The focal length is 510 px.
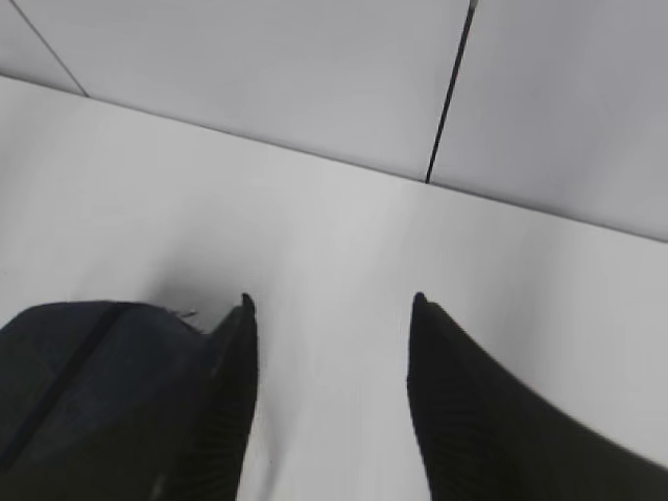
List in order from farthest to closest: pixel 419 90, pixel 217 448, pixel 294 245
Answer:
pixel 294 245, pixel 419 90, pixel 217 448

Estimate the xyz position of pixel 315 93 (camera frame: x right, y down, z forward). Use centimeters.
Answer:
(-1.9, -12.4, 45.9)

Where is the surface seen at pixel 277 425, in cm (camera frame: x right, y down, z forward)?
(-5.3, 17.3, 46.0)

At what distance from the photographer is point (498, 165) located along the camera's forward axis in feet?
1.57

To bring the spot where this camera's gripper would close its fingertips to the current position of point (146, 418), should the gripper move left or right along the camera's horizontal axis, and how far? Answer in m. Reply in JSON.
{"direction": "left", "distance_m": 0.027}

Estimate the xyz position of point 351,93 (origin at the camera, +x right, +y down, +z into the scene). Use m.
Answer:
(0.013, -0.119, 0.442)

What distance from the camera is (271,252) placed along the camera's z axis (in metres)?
0.52

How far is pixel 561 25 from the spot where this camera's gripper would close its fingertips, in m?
0.28

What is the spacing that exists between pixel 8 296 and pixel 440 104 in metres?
0.46

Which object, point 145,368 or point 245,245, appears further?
point 245,245

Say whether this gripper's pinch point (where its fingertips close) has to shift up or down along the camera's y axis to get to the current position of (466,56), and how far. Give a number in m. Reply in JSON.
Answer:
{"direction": "up", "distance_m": 0.148}

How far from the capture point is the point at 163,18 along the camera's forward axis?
429 millimetres

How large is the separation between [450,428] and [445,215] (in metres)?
0.45

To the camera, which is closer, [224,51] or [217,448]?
[217,448]

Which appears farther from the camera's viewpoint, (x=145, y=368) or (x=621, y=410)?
(x=621, y=410)

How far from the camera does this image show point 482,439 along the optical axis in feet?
0.23

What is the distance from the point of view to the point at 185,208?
0.55m

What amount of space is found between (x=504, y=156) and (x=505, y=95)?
8.4 centimetres

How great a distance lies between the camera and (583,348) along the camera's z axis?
18.29 inches

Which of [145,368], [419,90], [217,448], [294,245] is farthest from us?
[294,245]

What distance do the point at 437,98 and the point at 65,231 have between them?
1.339ft

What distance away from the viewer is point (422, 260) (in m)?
0.51

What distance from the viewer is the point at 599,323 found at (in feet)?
1.55

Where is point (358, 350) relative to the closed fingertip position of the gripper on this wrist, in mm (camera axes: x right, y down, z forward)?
(22, 85, 358)

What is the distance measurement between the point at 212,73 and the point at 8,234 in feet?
0.94

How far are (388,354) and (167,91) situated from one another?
1.149 feet

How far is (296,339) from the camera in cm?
48.6
